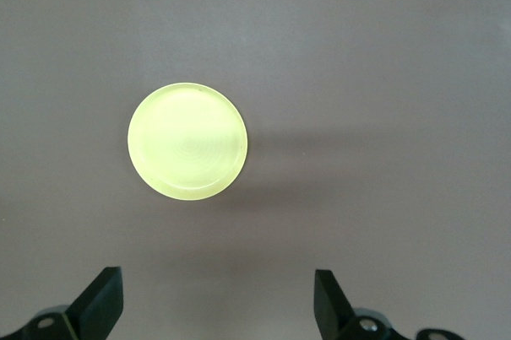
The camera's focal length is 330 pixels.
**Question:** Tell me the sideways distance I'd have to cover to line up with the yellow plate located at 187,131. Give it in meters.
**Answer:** left: 0.075 m

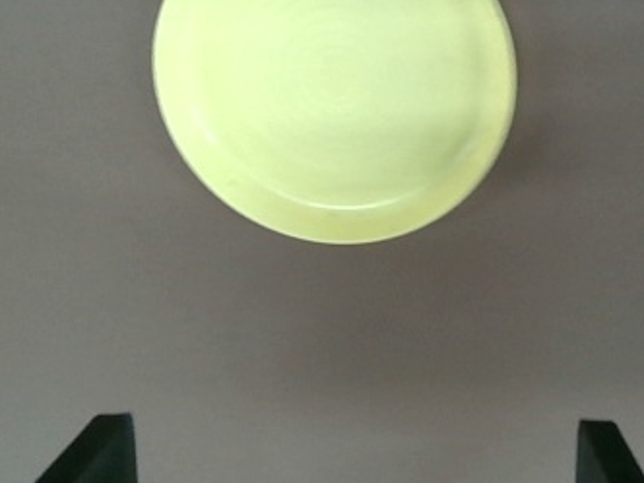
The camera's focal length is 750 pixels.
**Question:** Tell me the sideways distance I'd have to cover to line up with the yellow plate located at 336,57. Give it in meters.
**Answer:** left: 0.027 m

